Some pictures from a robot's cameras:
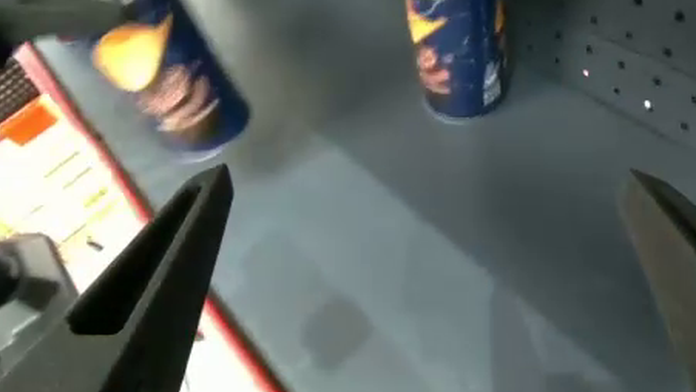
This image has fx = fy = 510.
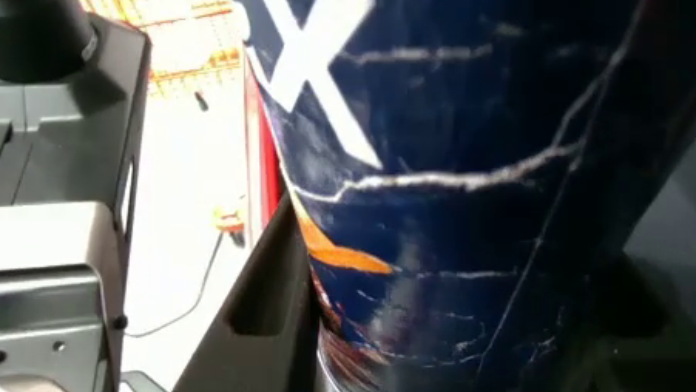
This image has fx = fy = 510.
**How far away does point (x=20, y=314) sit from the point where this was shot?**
33.3cm

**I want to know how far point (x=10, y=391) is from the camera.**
29.6cm

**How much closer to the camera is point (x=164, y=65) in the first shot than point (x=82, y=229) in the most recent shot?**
5.0cm

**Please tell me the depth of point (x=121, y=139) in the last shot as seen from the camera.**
40.2cm

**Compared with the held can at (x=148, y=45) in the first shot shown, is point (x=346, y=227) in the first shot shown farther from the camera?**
yes

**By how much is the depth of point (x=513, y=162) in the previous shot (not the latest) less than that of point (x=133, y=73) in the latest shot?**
9.8cm

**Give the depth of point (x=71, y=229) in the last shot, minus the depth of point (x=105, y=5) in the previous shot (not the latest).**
8.4cm

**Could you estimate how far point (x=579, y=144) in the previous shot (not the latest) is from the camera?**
34.0cm

